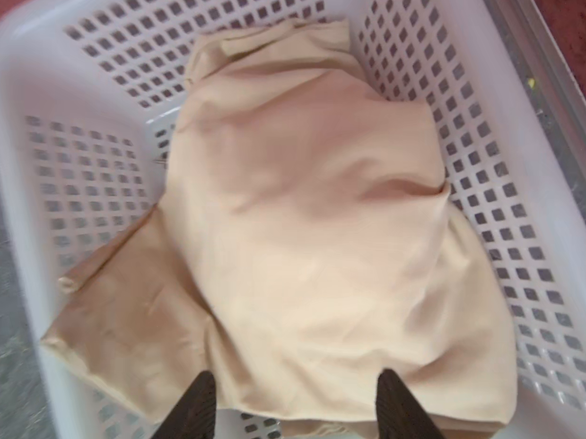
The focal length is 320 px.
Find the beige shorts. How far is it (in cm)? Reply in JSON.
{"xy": [310, 228], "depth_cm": 18.0}
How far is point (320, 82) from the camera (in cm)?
20.8
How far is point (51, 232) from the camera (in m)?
0.182
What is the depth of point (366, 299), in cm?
17.6
